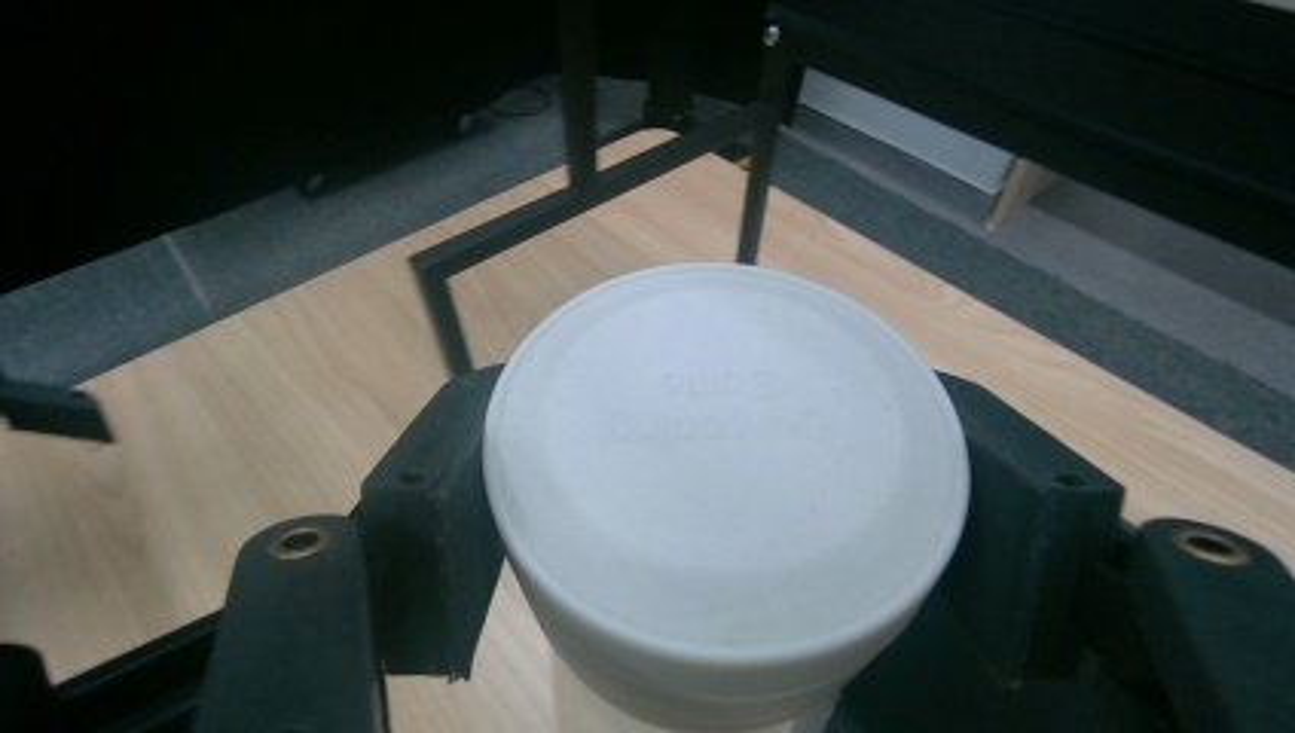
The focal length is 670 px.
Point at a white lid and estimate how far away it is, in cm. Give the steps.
Location: (725, 450)
Endpoints: (487, 464), (966, 464)
Size in pixels = 966 - 487 = 479 px
Real size ≈ 5.8 cm
Distance from the camera = focal length * real size / size in pixels = 670 * 5.8 / 479 = 8.1 cm
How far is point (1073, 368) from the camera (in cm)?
45.3
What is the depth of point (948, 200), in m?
1.715
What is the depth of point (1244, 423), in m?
1.210
